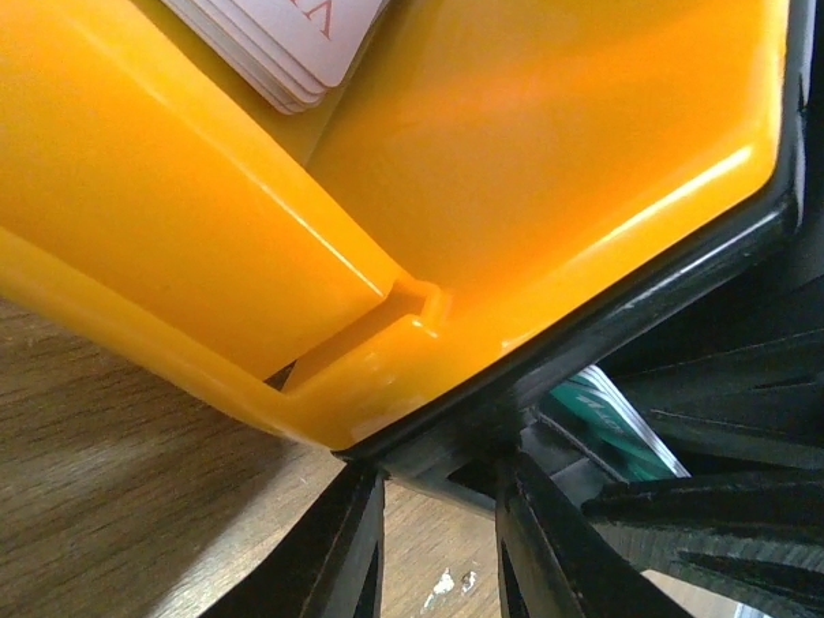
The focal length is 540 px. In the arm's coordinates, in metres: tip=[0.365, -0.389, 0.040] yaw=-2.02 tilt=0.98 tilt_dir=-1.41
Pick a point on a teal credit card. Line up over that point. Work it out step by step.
Teal credit card: pixel (590, 394)
Going straight down, the gripper lands at: (438, 489)
Error right in the picture ≈ 0.013 m
Error up in the picture ≈ 0.017 m
Picture right, in the arm's axes = (cos(yaw), sin(yaw)) = (cos(-2.02), sin(-2.02)) = (-0.434, -0.901)
Picture up, in the arm's axes = (-sin(yaw), cos(yaw)) = (0.901, -0.434)
Move = error right * picture right + error up * picture up = 0.013 * (-0.434, -0.901) + 0.017 * (0.901, -0.434) = (0.010, -0.019) m
Target = tip + move = (0.365, -0.389) + (0.010, -0.019) = (0.375, -0.408) m
Length of the move = sqrt(0.010^2 + (-0.019)^2) = 0.021 m
Lined up before moving (within 0.02 m)? 0.021 >= 0.02, so no
